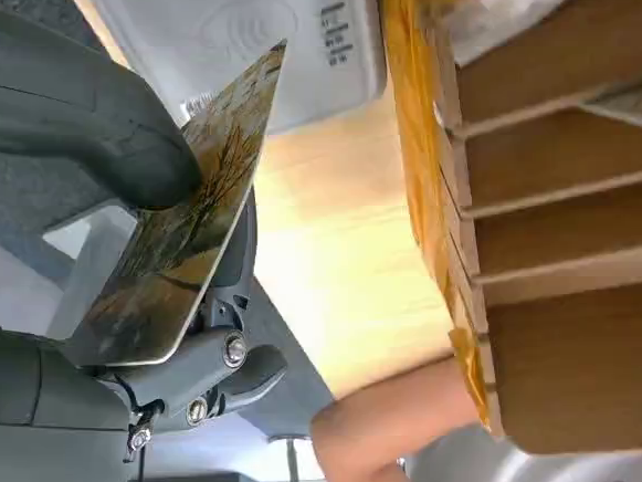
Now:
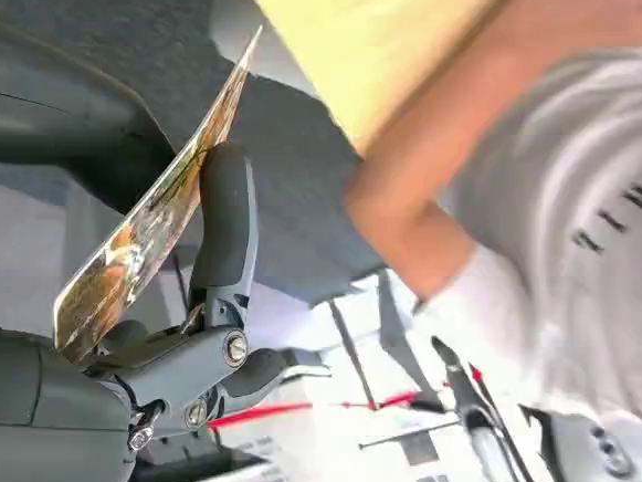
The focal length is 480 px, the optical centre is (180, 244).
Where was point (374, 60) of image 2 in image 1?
[366, 349]
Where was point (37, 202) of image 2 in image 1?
[36, 273]
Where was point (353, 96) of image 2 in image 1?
[342, 365]
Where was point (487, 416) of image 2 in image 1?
out of view
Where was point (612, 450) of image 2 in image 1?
out of view
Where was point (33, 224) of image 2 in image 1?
[25, 291]
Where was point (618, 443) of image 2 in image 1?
out of view
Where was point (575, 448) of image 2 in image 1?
out of view
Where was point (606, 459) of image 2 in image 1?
out of view
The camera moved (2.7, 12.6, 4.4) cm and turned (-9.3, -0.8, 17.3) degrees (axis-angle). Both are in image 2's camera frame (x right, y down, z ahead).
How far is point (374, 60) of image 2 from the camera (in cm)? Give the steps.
In image 1: (366, 349)
Lens distortion: small
With the camera's turn undone = (366, 349) rotated by (9.3, 0.8, -17.3) degrees = (382, 211)
Parallax in y = 211 - 60 = 151 px
Pixels from centre = 211 - 244 = -33 px
Depth = (focal length * move down - pixels from centre * move ahead) / parallax = (480 * 12.6 - (-33) * 4.4) / 151 = (6048 - (-145.2)) / 151 = 6193.2 / 151 = 41.0 cm
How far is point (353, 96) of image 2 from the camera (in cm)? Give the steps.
In image 1: (342, 365)
Lens distortion: small
With the camera's turn undone = (342, 365) rotated by (9.3, 0.8, -17.3) degrees = (363, 233)
Parallax in y = 233 - 96 = 137 px
Pixels from centre = 233 - 244 = -11 px
Depth = (focal length * move down - pixels from centre * move ahead) / parallax = (480 * 12.6 - (-11) * 4.4) / 137 = (6048 - (-48.4)) / 137 = 6096.4 / 137 = 44.5 cm
